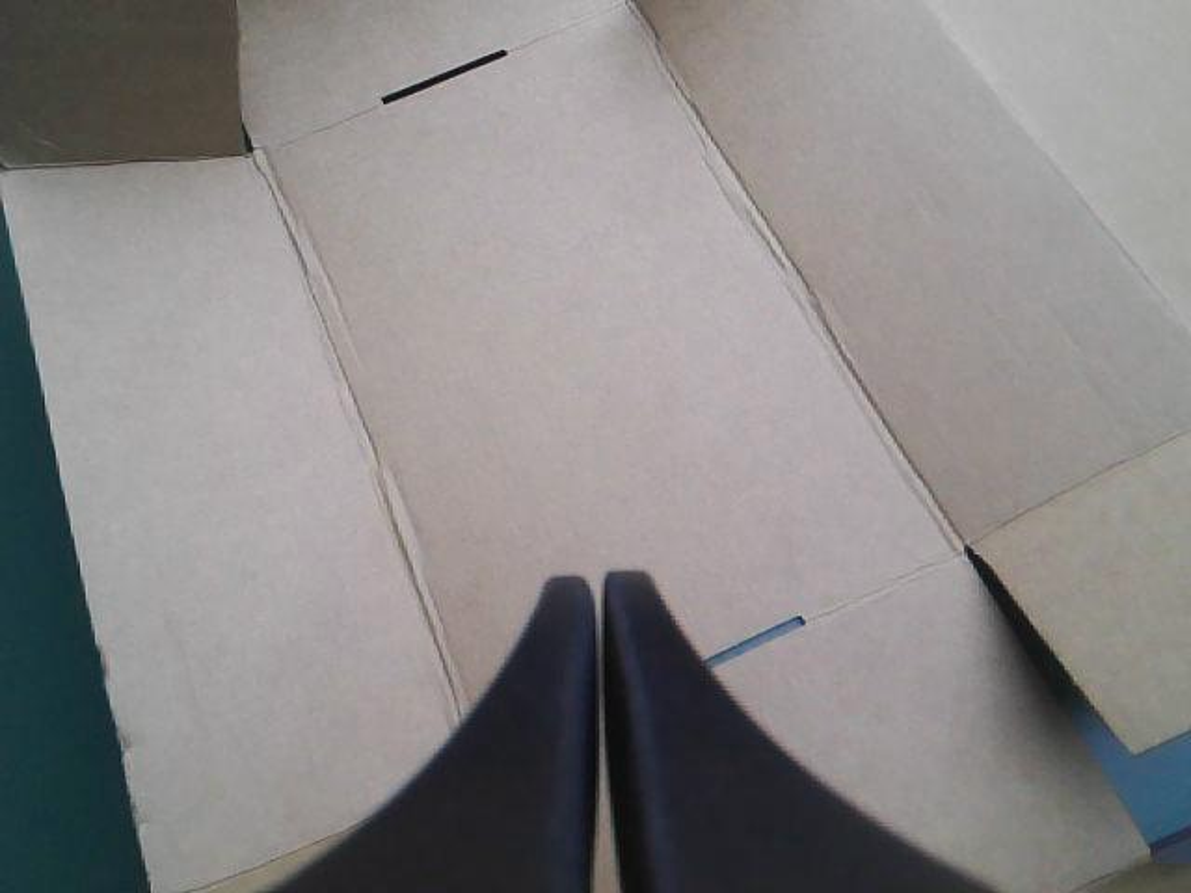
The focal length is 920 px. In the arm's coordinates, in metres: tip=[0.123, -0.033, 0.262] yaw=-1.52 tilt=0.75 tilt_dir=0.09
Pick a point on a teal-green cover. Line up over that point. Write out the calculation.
Teal-green cover: pixel (67, 836)
Where the gripper would land: (623, 722)
Offset right in the picture ≈ -0.182 m
Offset up in the picture ≈ -0.028 m
Picture right, in the arm's axes = (cos(yaw), sin(yaw)) = (cos(-1.52), sin(-1.52)) = (0.051, -0.999)
Picture up, in the arm's axes = (-sin(yaw), cos(yaw)) = (0.999, 0.051)
Move = offset right × picture right + offset up × picture up = -0.182 × (0.051, -0.999) + (-0.028) × (0.999, 0.051) = (-0.037, 0.180) m
Goal = tip + move = (0.123, -0.033) + (-0.037, 0.180) = (0.086, 0.147) m
Distance to move = √((-0.037)² + 0.180²) = 0.184 m
Already lined up (within 0.02 m)? 0.184 ≥ 0.02, so no
